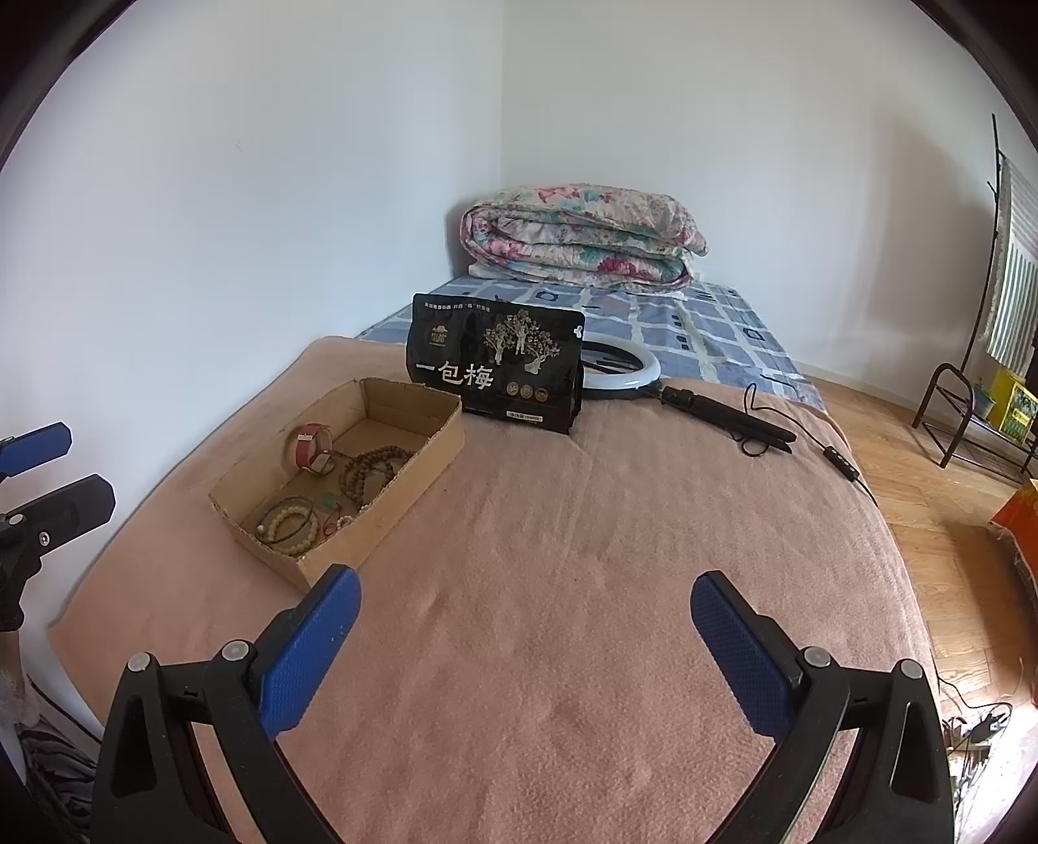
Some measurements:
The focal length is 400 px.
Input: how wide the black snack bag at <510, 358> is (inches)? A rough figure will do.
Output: 6 in
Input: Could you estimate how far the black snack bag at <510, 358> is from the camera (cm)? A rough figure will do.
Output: 49 cm
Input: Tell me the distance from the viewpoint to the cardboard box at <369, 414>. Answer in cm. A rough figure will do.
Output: 51 cm
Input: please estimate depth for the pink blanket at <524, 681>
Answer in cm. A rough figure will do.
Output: 25 cm
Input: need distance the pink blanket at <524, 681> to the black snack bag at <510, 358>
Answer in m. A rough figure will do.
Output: 0.36 m
